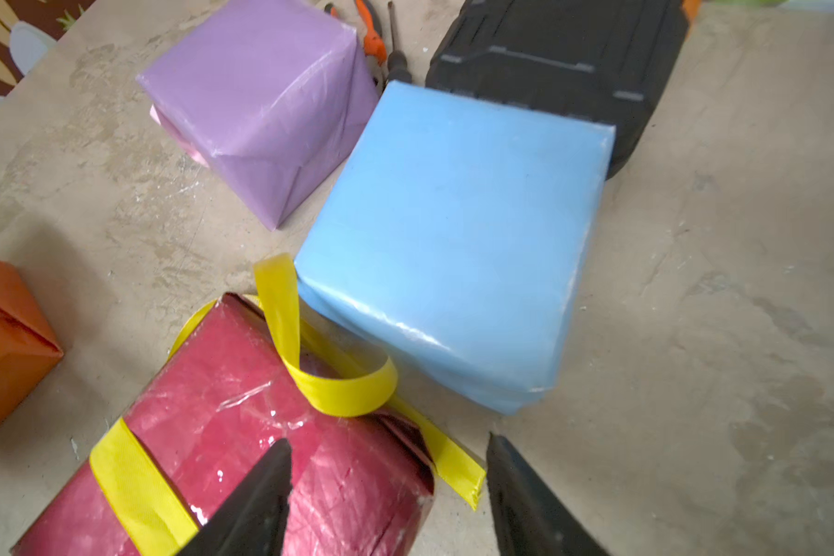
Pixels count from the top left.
Which way across the photo must the red box at (224, 402) be dragged so that it reaches the light blue box at (440, 259)? Answer right or left.
Right.
Would the fingertips go beyond being level with the red box at (224, 402) if the gripper moved 2.2 centimeters the way it points? True or false?
False.
Tell me whether the red box at (224, 402) needs to go down or up in the image to reach the light blue box at (440, 259).
Up.
